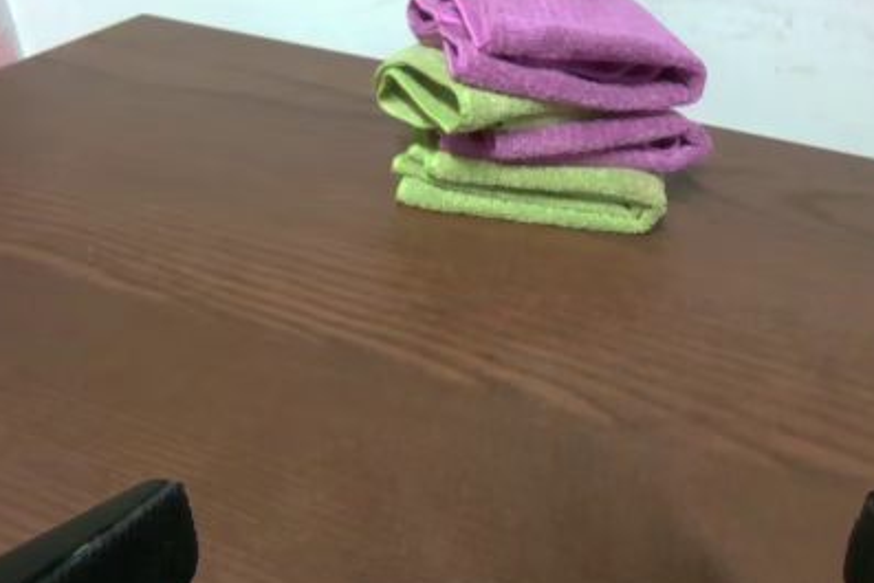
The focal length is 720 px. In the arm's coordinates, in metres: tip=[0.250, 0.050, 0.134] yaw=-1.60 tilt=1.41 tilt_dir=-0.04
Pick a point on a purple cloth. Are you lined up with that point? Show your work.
Purple cloth: at (547, 40)
Going straight down, the gripper lands: below the image
Gap right in the image ≈ 0.016 m
Gap up in the image ≈ 0.309 m
Image right, in the arm's axes = (cos(yaw), sin(yaw)) = (cos(-1.60), sin(-1.60)) = (-0.029, -1.000)
Image up, in the arm's axes = (-sin(yaw), cos(yaw)) = (1.000, -0.029)
Move = gap right × image right + gap up × image up = 0.016 × (-0.029, -1.000) + 0.309 × (1.000, -0.029) = (0.309, -0.025) m
New position = tip + move = (0.250, 0.050) + (0.309, -0.025) = (0.559, 0.025) m
Distance to move = √(0.309² + (-0.025)²) = 0.310 m
Lined up (within 0.02 m)? 0.310 ≥ 0.02, so no
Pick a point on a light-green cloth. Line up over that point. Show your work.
Light-green cloth: at (591, 199)
Going straight down, the gripper lands: below the image
Gap right in the image ≈ 0.055 m
Gap up in the image ≈ 0.315 m
Image right, in the arm's axes = (cos(yaw), sin(yaw)) = (cos(-1.60), sin(-1.60)) = (-0.029, -1.000)
Image up, in the arm's axes = (-sin(yaw), cos(yaw)) = (1.000, -0.029)
Move = gap right × image right + gap up × image up = 0.055 × (-0.029, -1.000) + 0.315 × (1.000, -0.029) = (0.313, -0.064) m
New position = tip + move = (0.250, 0.050) + (0.313, -0.064) = (0.563, -0.014) m
Distance to move = √(0.313² + (-0.064)²) = 0.319 m
Lined up before the move (within 0.02 m)? 0.319 ≥ 0.02, so no
